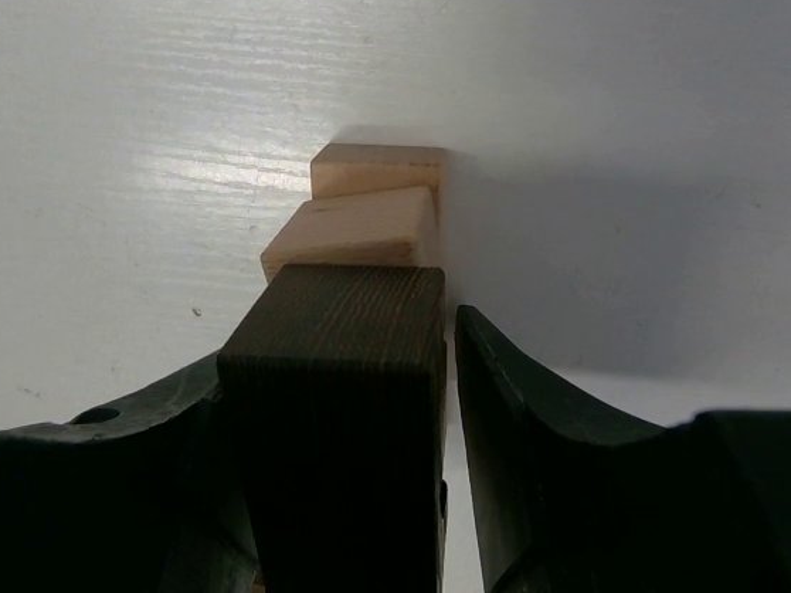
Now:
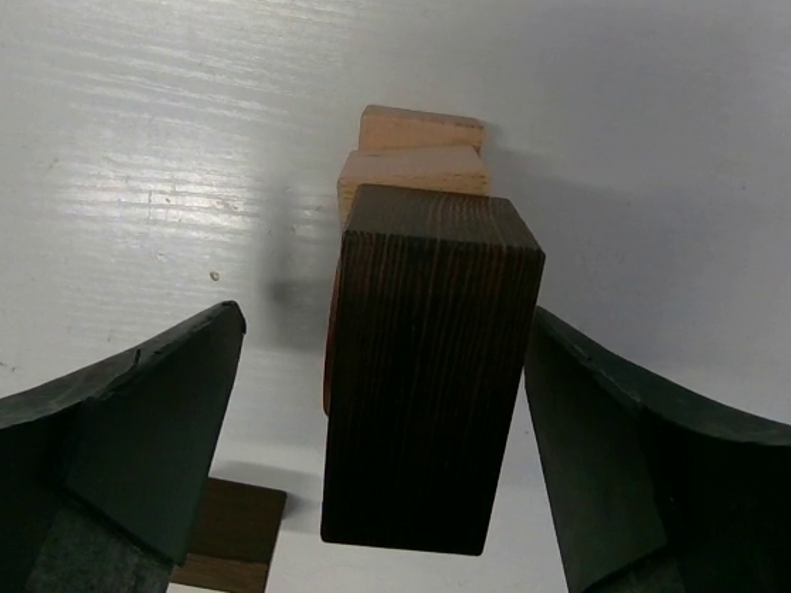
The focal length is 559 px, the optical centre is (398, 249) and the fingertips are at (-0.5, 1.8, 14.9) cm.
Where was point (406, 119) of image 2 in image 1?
[356, 164]
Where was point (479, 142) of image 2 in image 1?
[437, 180]
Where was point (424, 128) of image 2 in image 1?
[376, 172]
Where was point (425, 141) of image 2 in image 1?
[379, 184]
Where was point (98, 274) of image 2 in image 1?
[95, 311]
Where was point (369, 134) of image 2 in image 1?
[319, 183]
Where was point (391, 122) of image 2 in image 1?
[341, 169]
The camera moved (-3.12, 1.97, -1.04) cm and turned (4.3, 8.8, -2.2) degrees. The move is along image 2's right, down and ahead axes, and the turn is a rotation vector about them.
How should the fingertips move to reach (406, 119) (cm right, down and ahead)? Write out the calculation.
Match in image 1: (356, 164)
Lens distortion: small
Corrected for the turn = (356, 164) rotated by (-4.3, -8.8, 2.2) degrees = (271, 202)
Parallax in x = 271 - 406 = -135 px
Pixels from centre = 271 - 398 = -127 px
Depth = (focal length × move right - pixels from centre × move ahead) / parallax = (559 × (-3.12) - (-127) × (-1.04)) / (-135) = (-1744.08 - 132.08) / (-135) = -1876.16 / (-135) = 13.9 cm
Right of the camera = (x - centre x) × depth / focal length = (406 - 398) × 13.9 / 559 = 0.2 cm
Down from the camera = (y - centre y) × depth / focal length = (119 - 249) × 13.9 / 559 = -3.2 cm
Offset = (right, down, depth) - fingertips = (0.2, -3.2, 13.9) - (-0.5, 1.8, 14.9) = (0.7, -5.0, -1.0) cm
Between the fingers? no
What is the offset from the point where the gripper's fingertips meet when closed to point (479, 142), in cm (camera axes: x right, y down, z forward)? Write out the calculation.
Match in image 1: (437, 180)
Lens distortion: small
Corrected for the turn = (437, 180) rotated by (-4.3, -8.8, 2.2) degrees = (353, 222)
Parallax in x = 353 - 479 = -126 px
Pixels from centre = 353 - 398 = -45 px
Depth = (focal length × move right - pixels from centre × move ahead) / parallax = (559 × (-3.12) - (-45) × (-1.04)) / (-126) = (-1744.08 - 46.8) / (-126) = -1790.88 / (-126) = 14.2 cm
Right of the camera = (x - centre x) × depth / focal length = (479 - 398) × 14.2 / 559 = 2.1 cm
Down from the camera = (y - centre y) × depth / focal length = (142 - 249) × 14.2 / 559 = -2.7 cm
Offset = (right, down, depth) - fingertips = (2.1, -2.7, 14.2) - (-0.5, 1.8, 14.9) = (2.6, -4.5, -0.7) cm
Between the fingers? no
